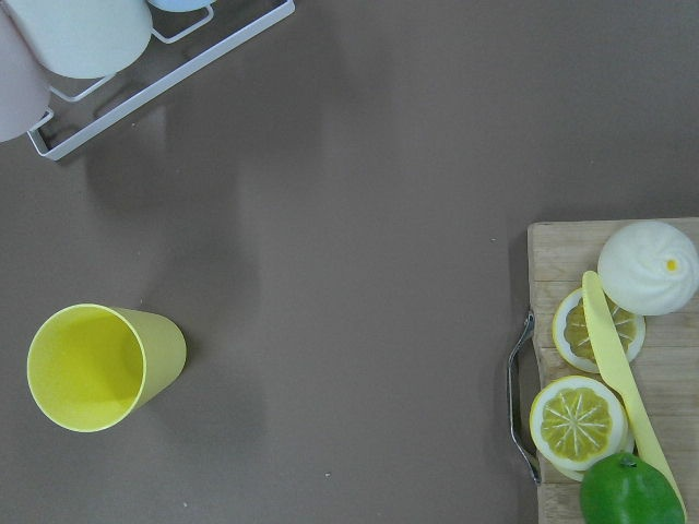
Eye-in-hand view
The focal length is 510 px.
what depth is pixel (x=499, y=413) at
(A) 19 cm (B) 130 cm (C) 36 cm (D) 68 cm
C
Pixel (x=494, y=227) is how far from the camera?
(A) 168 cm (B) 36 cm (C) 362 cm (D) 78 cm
B
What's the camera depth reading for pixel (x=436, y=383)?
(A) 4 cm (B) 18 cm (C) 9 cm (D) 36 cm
D
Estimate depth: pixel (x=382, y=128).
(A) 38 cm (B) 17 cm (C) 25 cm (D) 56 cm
A
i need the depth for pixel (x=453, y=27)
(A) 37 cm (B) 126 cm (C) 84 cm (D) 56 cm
A
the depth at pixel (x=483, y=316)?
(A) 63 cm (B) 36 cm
B
